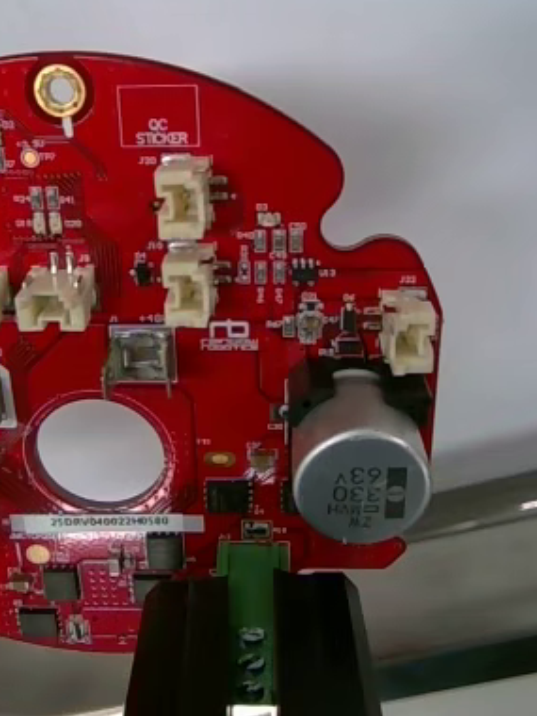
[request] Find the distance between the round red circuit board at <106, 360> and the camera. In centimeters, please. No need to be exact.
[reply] approx. 11 cm
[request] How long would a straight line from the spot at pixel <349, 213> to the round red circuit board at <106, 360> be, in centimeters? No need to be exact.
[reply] approx. 6 cm
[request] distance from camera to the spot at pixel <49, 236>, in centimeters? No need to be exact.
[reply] approx. 10 cm
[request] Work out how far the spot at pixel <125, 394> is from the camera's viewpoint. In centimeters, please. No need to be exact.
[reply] approx. 11 cm
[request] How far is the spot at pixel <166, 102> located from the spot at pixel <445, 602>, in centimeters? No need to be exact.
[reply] approx. 12 cm
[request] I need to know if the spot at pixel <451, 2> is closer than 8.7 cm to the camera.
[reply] no
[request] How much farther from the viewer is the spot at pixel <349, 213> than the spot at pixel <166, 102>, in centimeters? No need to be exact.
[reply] approx. 5 cm
